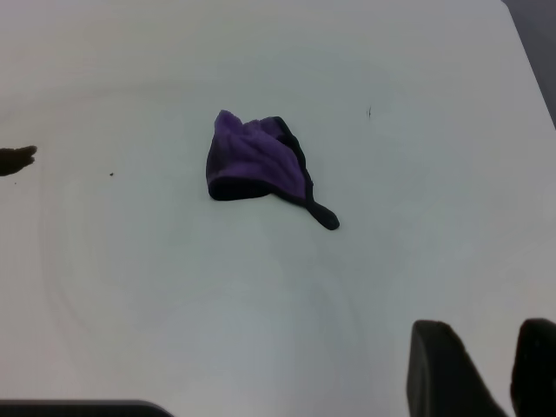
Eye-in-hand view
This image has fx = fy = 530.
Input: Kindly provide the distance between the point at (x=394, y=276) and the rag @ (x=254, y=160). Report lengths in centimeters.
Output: 19.0
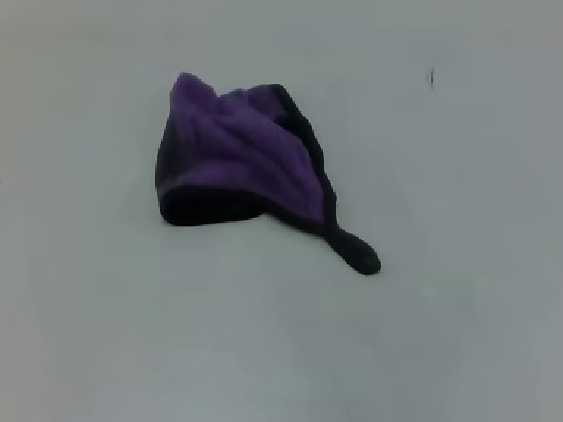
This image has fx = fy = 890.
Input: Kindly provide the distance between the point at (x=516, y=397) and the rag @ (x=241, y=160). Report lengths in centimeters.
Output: 22.0
